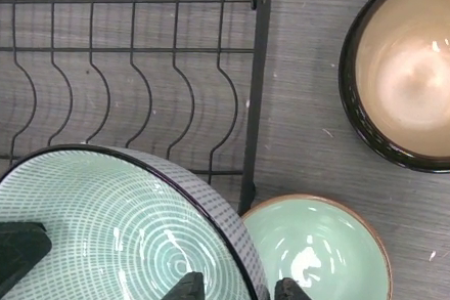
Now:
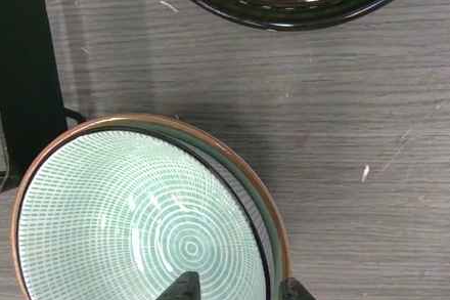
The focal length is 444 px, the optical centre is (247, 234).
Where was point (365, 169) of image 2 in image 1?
[432, 253]
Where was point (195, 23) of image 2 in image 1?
[342, 145]
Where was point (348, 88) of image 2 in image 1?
[430, 202]
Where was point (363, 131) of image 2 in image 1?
[435, 229]
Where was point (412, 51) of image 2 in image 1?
out of view
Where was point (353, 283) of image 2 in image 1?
out of view
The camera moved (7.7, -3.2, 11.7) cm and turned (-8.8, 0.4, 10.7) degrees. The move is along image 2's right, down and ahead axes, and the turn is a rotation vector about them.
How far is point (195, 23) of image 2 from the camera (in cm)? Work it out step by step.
Same point in image 1: (342, 145)
Lens distortion: small
Corrected for the turn = (342, 145) rotated by (8.8, -0.4, -10.7) degrees = (318, 55)
Shift in x = 318 − 195 = 123 px
Pixels from centre = 318 − 247 = 71 px
Depth = (focal length × move right − pixels from centre × move ahead) ÷ shift = (444 × 7.7 − 71 × 11.7) ÷ 123 = (3418.8 − 830.7) ÷ 123 = 2588.1 ÷ 123 = 21.0 cm
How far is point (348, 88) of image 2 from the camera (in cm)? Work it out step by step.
Same point in image 1: (430, 202)
Lens distortion: small
Corrected for the turn = (430, 202) rotated by (8.8, -0.4, -10.7) degrees = (416, 98)
Shift in x = 416 − 348 = 68 px
Pixels from centre = 416 − 247 = 169 px
Depth = (focal length × move right − pixels from centre × move ahead) ÷ shift = (444 × 7.7 − 169 × 11.7) ÷ 68 = (3418.8 − 1977.3) ÷ 68 = 1441.5 ÷ 68 = 21.2 cm
